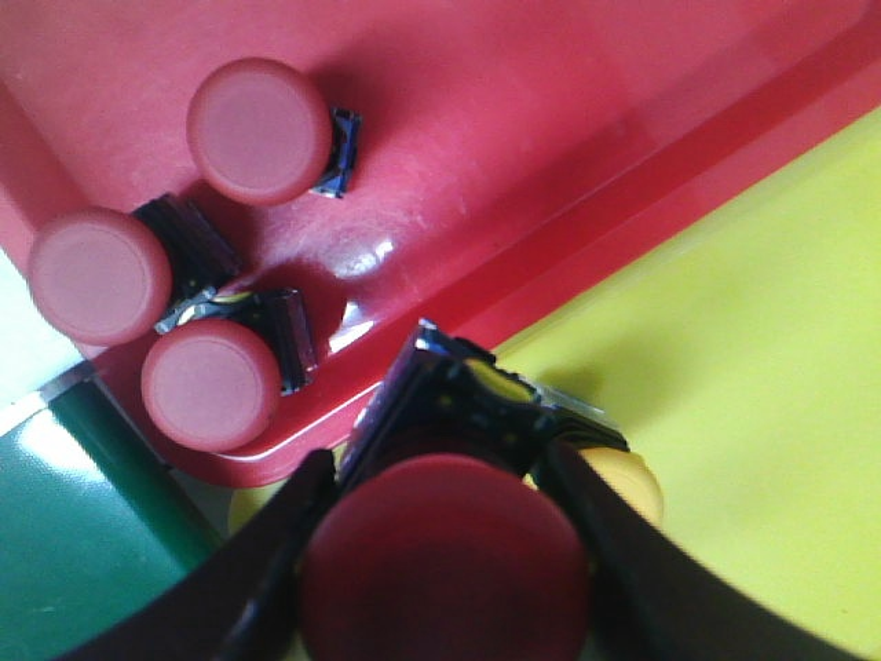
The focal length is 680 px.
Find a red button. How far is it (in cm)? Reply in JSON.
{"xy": [99, 269], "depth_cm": 18.7}
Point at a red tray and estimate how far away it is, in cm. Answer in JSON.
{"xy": [543, 138], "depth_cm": 25.5}
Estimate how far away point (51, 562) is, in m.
0.207
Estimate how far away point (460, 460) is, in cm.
8.1
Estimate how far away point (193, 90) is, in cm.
25.2
